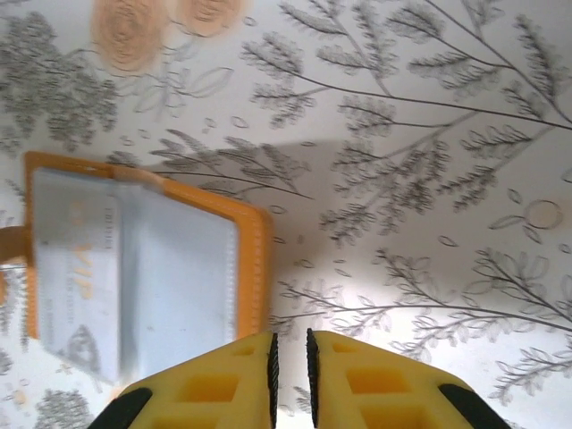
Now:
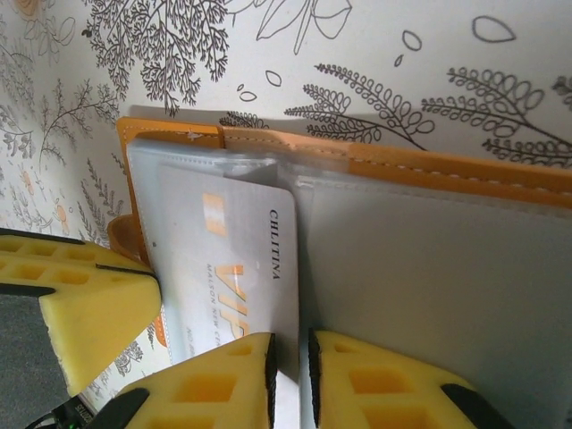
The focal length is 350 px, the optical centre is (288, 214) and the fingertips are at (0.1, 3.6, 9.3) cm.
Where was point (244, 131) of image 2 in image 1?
[126, 166]
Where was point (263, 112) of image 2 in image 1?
[137, 152]
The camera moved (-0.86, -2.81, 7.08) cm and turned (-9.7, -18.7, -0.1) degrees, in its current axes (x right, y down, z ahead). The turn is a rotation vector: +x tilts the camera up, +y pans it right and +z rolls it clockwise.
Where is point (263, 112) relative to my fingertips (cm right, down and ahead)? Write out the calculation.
Match in image 1: (137, 152)
Lens distortion: small
Corrected for the turn = (137, 152) rotated by (9.7, 18.7, 0.1) degrees = (256, 96)
Shift in y = 96 - 112 = -16 px
Pixels from centre = 96 - 214 = -118 px
Depth = (focal length * move down - pixels from centre * move ahead) / shift = (350 * (-2.81) - (-118) * 7.08) / (-16) = (-983.5 - (-835.44)) / (-16) = -148.06 / (-16) = 9.3 cm
Right of the camera = (x - centre x) * depth / focal length = (263 - 288) * 9.3 / 350 = -0.7 cm
Down from the camera = (y - centre y) * depth / focal length = (112 - 214) * 9.3 / 350 = -2.7 cm
Offset = (right, down, depth) - fingertips = (-0.7, -2.7, 9.3) - (0.1, 3.6, 9.3) = (-0.8, -6.3, 0.0) cm
If I closed now, would that point be between the fingertips? no
